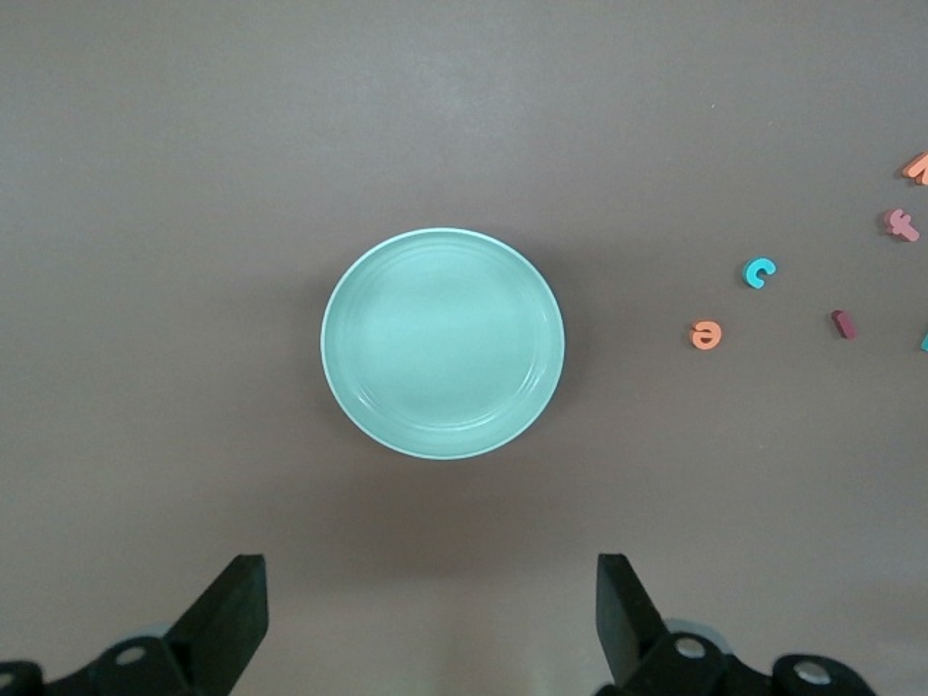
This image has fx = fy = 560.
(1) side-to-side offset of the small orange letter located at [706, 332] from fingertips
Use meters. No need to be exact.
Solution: 0.21m right
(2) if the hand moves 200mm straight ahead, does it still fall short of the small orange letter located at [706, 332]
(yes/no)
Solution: yes
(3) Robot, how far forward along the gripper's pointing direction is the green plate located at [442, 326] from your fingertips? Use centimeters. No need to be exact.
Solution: approx. 32cm
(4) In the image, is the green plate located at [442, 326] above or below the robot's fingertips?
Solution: above
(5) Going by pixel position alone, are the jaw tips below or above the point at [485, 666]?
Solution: above
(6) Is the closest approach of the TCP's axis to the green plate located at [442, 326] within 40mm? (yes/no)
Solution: no
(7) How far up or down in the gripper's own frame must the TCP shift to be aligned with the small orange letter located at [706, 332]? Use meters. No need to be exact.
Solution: 0.05m up
